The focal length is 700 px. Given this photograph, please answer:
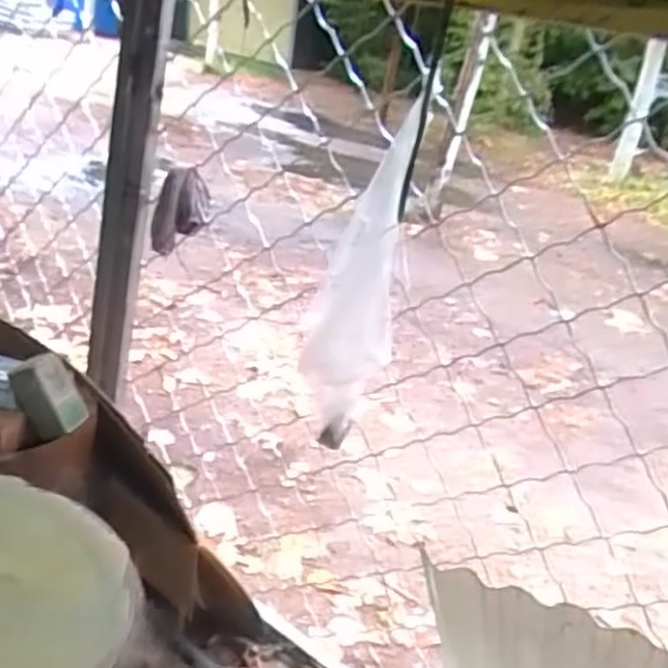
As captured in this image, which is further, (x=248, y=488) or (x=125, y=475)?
(x=248, y=488)

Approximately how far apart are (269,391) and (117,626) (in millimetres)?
2119

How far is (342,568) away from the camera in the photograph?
2.017 metres

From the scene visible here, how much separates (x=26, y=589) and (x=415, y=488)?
1869 millimetres

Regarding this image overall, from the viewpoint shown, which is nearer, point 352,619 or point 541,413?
point 352,619

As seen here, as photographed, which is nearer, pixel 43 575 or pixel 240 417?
pixel 43 575

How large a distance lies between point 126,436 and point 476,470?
172.1 centimetres

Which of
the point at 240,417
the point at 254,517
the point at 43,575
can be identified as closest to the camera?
the point at 43,575

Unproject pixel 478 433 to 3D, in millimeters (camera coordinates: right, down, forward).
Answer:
(541, 376, 2615)

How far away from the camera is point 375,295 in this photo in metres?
1.319

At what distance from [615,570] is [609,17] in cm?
172.8

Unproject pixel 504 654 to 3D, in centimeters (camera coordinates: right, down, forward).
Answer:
(22.6, 42.5, 91.2)

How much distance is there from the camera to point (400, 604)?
75.07 inches

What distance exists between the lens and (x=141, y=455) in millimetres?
1190

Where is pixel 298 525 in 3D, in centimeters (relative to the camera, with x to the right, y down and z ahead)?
(-10.9, 59.7, 215.9)

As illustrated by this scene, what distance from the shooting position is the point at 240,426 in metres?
2.642

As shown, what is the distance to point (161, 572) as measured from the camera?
1267mm

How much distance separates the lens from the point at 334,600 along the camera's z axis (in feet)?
6.112

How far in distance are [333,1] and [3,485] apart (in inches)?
40.67

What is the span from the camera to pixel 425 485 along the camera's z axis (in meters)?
2.451

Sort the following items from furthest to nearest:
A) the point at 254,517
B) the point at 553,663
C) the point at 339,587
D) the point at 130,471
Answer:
the point at 254,517 → the point at 339,587 → the point at 130,471 → the point at 553,663

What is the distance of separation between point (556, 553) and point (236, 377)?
141.3cm

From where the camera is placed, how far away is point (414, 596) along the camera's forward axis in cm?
193.3
